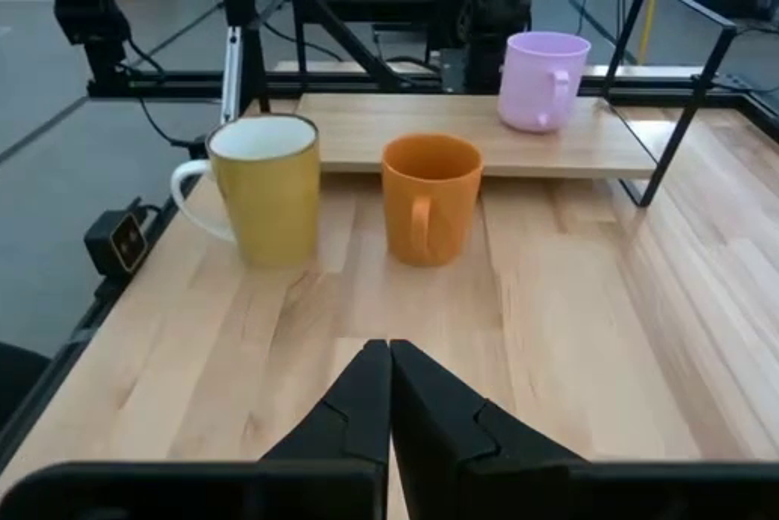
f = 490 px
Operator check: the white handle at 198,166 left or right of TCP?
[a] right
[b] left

b

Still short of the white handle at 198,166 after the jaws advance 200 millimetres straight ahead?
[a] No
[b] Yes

b

